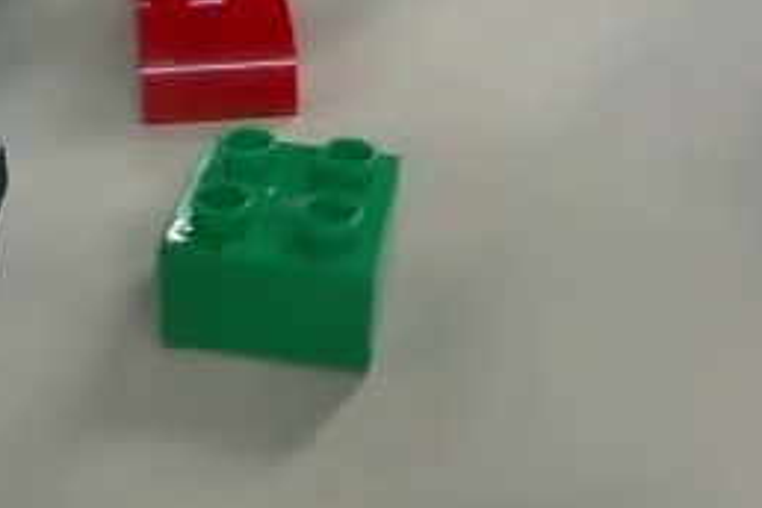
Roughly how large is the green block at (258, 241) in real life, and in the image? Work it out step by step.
Real size ≈ 3.2 cm
Edge pixels: (166, 229), (382, 258)
Size in the image = sqrt((382 - 166)^2 + (258 - 229)^2) = 218 px
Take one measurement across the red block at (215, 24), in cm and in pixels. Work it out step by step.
Real size ≈ 3.2 cm
Edge pixels: (136, 31), (292, 19)
Size in the image = sqrt((292 - 136)^2 + (31 - 19)^2) = 156 px
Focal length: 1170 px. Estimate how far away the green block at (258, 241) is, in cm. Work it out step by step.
Distance = focal length * real size / size in the image = 1170 * 3.2 / 218 = 17.2 cm
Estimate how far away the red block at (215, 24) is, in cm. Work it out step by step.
Distance = focal length * real size / size in the image = 1170 * 3.2 / 156 = 24.0 cm
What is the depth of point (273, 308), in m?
0.172
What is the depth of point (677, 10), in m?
0.287
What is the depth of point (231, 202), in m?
0.178
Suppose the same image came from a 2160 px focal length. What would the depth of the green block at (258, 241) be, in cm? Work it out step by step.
Distance = focal length * real size / size in the image = 2160 * 3.2 / 218 = 31.7 cm
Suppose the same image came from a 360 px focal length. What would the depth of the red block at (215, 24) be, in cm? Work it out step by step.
Distance = focal length * real size / size in the image = 360 * 3.2 / 156 = 7.4 cm
